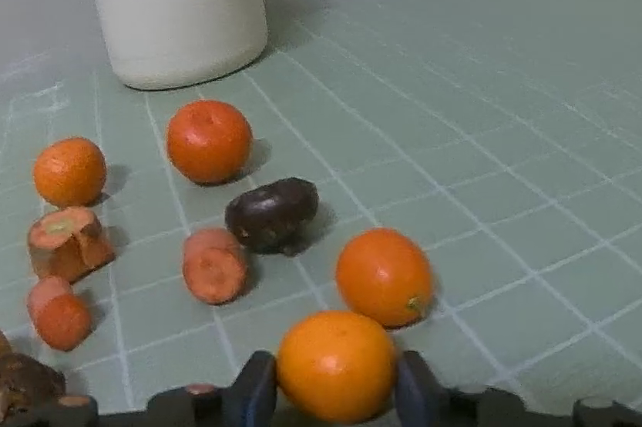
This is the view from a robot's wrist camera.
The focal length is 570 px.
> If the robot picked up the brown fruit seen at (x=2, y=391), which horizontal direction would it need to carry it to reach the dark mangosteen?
Right
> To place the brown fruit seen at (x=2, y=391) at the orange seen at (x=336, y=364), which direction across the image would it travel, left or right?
Right
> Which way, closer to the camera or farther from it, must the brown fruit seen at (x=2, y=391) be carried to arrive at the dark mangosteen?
Farther
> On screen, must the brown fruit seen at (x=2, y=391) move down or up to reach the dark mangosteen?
Up
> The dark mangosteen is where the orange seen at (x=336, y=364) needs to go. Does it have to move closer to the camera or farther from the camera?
Farther
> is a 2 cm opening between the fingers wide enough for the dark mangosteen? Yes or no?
No
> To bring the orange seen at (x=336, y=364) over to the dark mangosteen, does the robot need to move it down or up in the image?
Up
